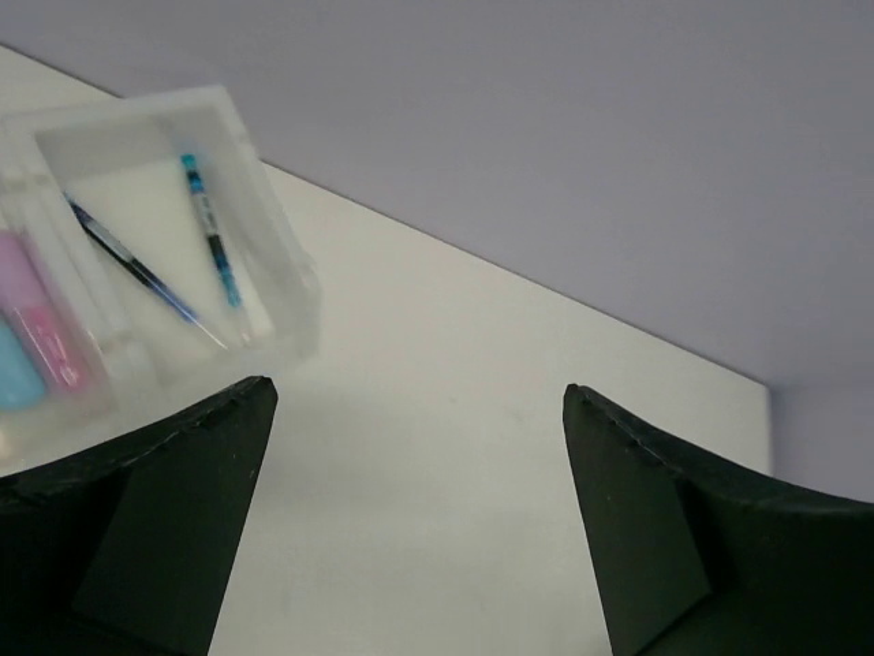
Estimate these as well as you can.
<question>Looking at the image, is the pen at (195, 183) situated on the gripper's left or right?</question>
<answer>Left</answer>
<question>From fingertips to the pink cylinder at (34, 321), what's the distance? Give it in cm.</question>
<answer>28.0 centimeters</answer>
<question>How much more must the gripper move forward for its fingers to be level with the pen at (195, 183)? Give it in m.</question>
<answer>0.237 meters</answer>
